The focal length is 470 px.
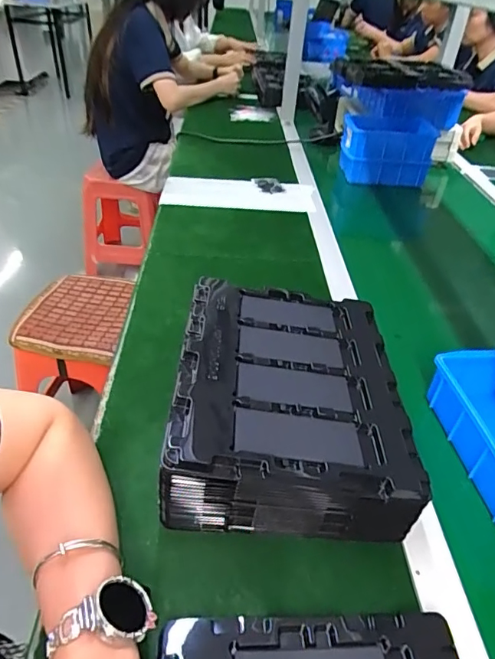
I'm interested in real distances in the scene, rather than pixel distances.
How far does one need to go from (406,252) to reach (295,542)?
1.067 m

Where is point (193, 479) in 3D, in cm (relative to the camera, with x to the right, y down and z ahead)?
(-4.2, 11.8, 37.0)

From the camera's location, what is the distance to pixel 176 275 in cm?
73.7

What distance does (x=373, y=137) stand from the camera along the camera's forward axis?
109.0 cm

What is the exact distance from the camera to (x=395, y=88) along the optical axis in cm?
116.3

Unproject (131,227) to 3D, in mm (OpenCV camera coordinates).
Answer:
(-541, -475, 2204)

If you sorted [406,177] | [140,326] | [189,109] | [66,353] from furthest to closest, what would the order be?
1. [189,109]
2. [406,177]
3. [66,353]
4. [140,326]

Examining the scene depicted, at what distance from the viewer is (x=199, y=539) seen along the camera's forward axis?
0.412 meters

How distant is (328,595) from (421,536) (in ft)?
0.332

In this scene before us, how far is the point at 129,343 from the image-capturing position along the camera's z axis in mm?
616

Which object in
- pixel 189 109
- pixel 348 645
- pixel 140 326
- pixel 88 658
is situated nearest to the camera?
pixel 88 658

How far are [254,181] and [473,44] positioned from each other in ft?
4.327

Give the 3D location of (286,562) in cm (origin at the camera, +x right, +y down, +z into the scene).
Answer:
(3.4, 20.0, 40.3)

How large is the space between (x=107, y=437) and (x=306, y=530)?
221mm

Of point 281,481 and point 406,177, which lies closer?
point 281,481

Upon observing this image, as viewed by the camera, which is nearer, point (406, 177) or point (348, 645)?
point (348, 645)

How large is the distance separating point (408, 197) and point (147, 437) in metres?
0.988

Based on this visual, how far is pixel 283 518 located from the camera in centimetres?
40.4

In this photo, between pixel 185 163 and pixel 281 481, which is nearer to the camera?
pixel 281 481

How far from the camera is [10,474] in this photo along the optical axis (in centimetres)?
37.0

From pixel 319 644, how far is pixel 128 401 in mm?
297

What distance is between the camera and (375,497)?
382mm

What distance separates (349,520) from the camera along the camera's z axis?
1.324ft
